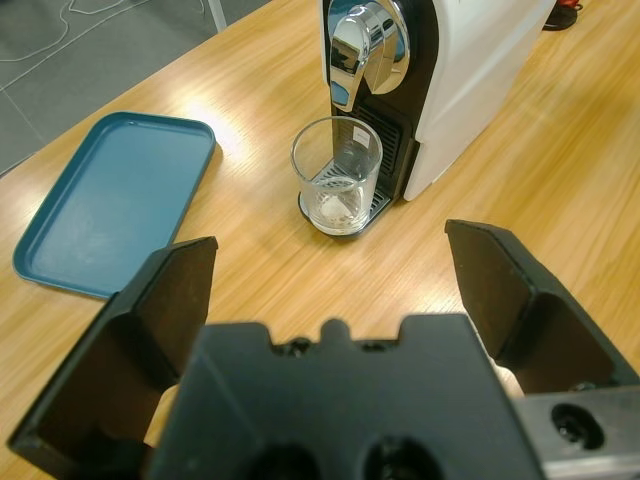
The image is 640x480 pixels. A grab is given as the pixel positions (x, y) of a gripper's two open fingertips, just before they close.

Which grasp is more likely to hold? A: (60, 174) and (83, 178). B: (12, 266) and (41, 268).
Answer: A

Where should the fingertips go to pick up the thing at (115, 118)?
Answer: [[51, 183], [81, 187]]

